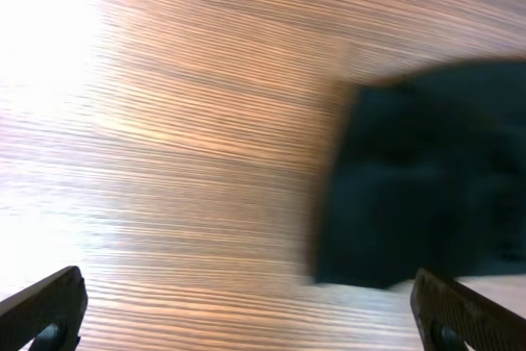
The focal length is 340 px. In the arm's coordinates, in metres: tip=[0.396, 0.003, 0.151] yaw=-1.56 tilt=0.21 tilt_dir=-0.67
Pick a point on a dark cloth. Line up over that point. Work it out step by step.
Dark cloth: at (455, 195)
Going straight down, the gripper lands at: (222, 145)
Offset right in the image ~ 0.204 m
Offset up in the image ~ -0.050 m
Image right, in the arm's axes = (cos(yaw), sin(yaw)) = (cos(-1.56), sin(-1.56)) = (0.011, -1.000)
Image up, in the arm's axes = (-sin(yaw), cos(yaw)) = (1.000, 0.011)
Move = offset right * image right + offset up * image up = 0.204 * (0.011, -1.000) + (-0.050) * (1.000, 0.011) = (-0.048, -0.205) m
Target = tip + move = (0.396, 0.003) + (-0.048, -0.205) = (0.348, -0.202) m
Length of the move = sqrt((-0.048)**2 + (-0.205)**2) = 0.211 m
Lined up before the move (within 0.02 m)? 0.211 >= 0.02, so no
